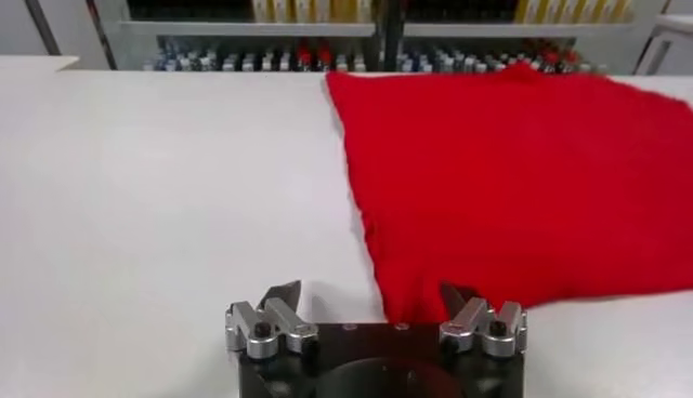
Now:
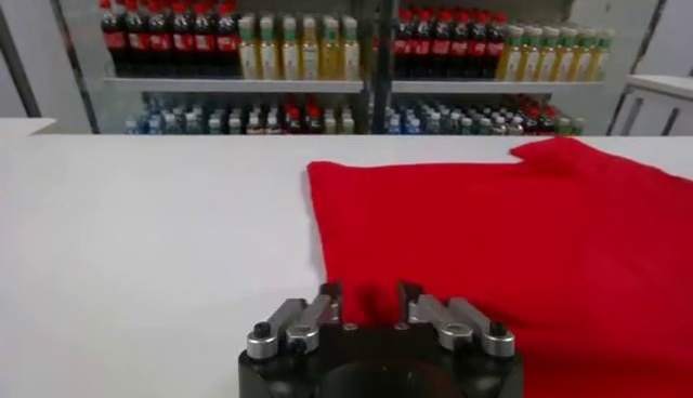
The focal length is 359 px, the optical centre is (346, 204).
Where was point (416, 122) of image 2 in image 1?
[428, 68]
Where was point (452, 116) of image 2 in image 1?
[466, 61]
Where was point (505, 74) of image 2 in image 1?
[524, 16]
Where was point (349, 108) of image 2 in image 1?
[361, 54]
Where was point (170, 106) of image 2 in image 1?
[185, 51]
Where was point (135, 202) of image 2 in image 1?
[154, 128]
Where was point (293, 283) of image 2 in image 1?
[285, 190]
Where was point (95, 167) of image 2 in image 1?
[118, 99]
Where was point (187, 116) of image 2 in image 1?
[202, 61]
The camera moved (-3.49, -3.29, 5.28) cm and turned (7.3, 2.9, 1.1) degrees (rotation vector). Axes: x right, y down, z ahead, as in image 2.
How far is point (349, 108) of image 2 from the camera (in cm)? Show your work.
Same point in image 1: (361, 54)
Lens distortion: small
Corrected for the turn = (361, 54) rotated by (-7.3, -2.9, -1.1) degrees = (340, 105)
Parallax in x = 340 - 349 = -9 px, too small to triangulate
Depth ≈ 151.6 cm
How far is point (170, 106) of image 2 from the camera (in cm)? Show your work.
Same point in image 1: (185, 51)
Lens distortion: small
Corrected for the turn = (185, 51) rotated by (-7.3, -2.9, -1.1) degrees = (168, 103)
Parallax in y = 103 - 106 = -3 px, too small to triangulate
Depth ≈ 143.6 cm
